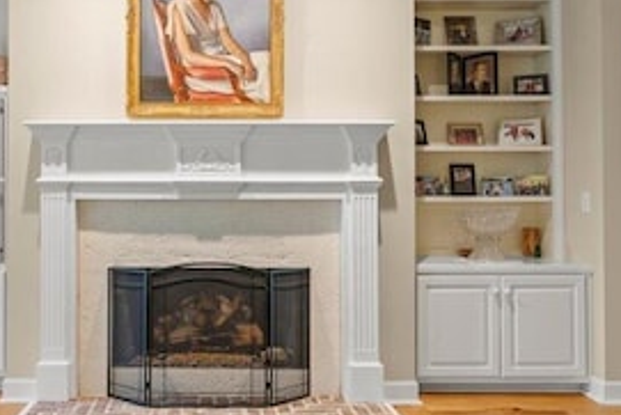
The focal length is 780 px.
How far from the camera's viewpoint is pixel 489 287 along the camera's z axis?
459 centimetres

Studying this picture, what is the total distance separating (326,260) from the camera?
4.36 m

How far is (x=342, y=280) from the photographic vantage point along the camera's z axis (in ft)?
14.2

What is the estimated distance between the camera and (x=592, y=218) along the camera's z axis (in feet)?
15.2

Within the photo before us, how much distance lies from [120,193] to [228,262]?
704 millimetres

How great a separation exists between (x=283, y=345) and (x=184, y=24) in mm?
1838

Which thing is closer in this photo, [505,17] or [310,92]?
[310,92]

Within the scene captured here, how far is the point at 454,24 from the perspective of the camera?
5.06m

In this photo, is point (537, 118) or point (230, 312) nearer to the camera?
point (230, 312)

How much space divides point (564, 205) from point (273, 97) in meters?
1.96

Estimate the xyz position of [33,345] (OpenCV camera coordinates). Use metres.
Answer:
(-1.54, 0.77, 4.17)

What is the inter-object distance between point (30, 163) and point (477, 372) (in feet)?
9.13

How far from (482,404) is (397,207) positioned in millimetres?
1169

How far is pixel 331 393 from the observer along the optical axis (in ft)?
14.3

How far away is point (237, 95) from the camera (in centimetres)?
424

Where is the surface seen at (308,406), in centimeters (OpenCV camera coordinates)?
(-3, 105, 415)

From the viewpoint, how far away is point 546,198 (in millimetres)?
5026

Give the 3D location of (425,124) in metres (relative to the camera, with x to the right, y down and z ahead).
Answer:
(0.71, -0.53, 5.07)

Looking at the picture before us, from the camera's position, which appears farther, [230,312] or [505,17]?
[505,17]

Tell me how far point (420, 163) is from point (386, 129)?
87 cm

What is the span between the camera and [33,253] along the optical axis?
4179mm
